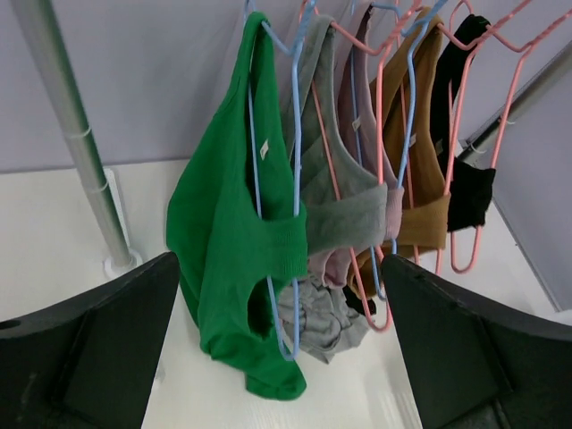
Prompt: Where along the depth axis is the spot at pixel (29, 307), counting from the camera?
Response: Close to 503mm.

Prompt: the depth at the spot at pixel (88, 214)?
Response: 585mm.

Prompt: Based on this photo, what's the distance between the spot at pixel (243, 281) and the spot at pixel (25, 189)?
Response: Somewhere around 472mm.

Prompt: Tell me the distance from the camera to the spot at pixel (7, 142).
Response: The camera is 527mm from the spot at pixel (7, 142).

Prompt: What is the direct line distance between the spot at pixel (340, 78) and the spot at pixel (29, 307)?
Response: It's about 544mm.

